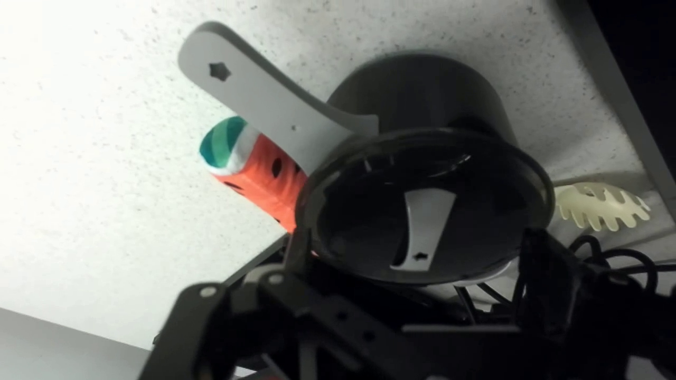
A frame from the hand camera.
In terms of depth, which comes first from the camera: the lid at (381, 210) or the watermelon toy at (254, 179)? the lid
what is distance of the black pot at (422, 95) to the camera ~7.0 inches
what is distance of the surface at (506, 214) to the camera ~6.4 inches
